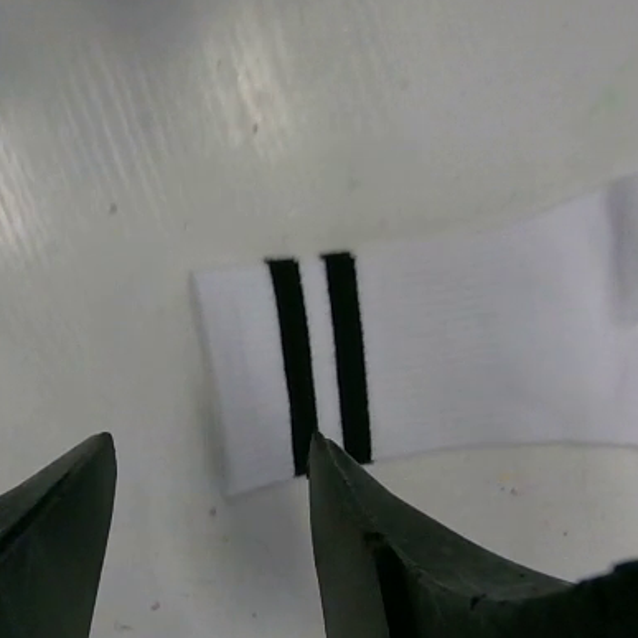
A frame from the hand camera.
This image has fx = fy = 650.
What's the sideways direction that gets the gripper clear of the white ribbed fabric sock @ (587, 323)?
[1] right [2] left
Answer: 2
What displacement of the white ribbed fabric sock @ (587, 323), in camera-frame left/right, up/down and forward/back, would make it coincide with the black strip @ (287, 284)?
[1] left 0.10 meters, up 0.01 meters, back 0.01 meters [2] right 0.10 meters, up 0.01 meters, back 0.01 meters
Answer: 1
